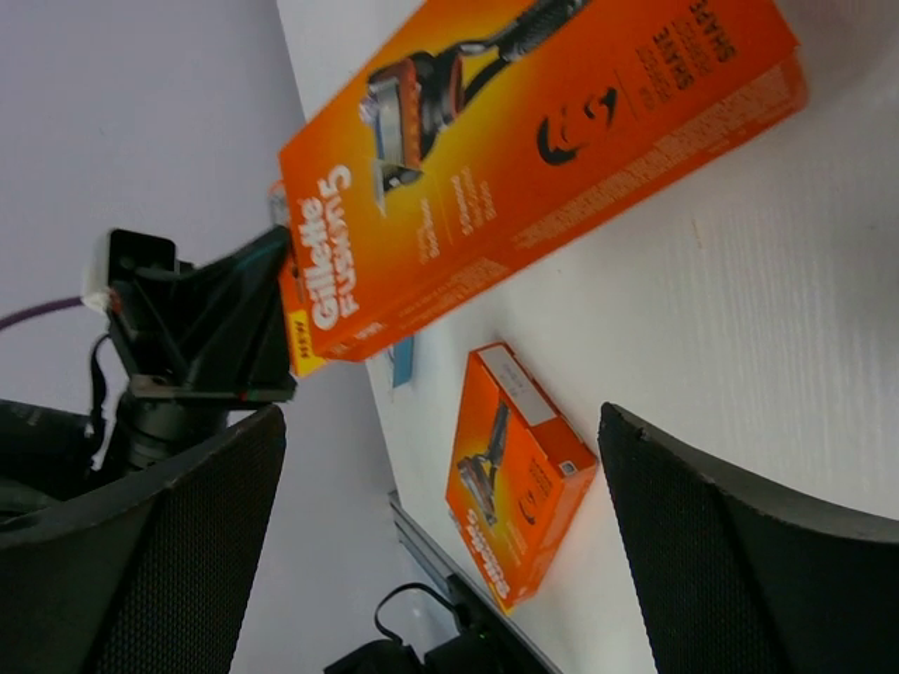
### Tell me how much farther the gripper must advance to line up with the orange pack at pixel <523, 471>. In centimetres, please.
Along the tool axis, the orange pack at pixel <523, 471> sits beyond the tool tip by 6.4 centimetres.

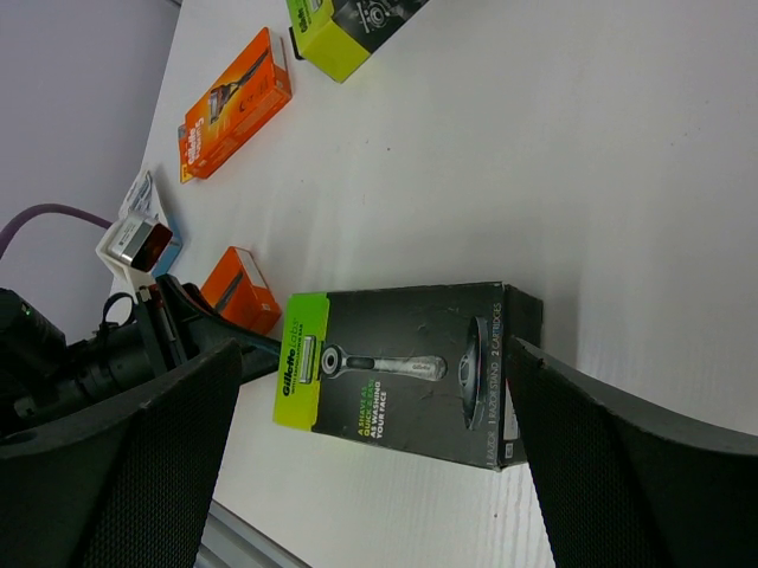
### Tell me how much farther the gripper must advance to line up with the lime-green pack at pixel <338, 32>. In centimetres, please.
Along the tool axis, the lime-green pack at pixel <338, 32> sits beyond the tool tip by 35.3 centimetres.

